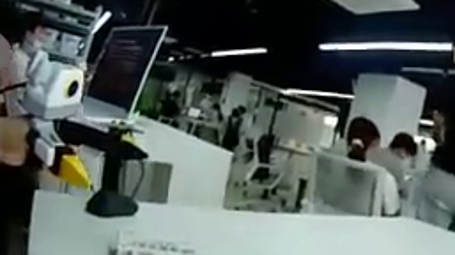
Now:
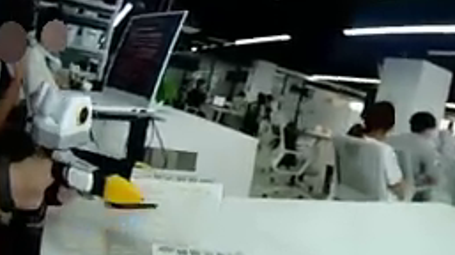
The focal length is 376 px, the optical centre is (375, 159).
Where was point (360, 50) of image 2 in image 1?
[335, 65]
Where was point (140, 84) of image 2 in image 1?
[120, 95]
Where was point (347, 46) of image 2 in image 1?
[323, 61]
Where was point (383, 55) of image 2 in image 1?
[358, 71]
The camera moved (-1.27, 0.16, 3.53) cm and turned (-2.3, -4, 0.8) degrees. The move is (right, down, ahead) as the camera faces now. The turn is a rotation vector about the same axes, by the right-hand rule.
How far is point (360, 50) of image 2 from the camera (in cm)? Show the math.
Match in image 1: (335, 65)
Lens distortion: small
Corrected for the turn = (335, 65) rotated by (2.3, 4, -0.8) degrees = (360, 50)
Disparity in x = 360 − 360 = 0 px, too small to triangulate
Depth by eye ≈ 517.1 cm
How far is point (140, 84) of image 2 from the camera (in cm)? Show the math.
Match in image 1: (120, 95)
Lens distortion: too large to triangulate
Depth by eye ≈ 76.2 cm
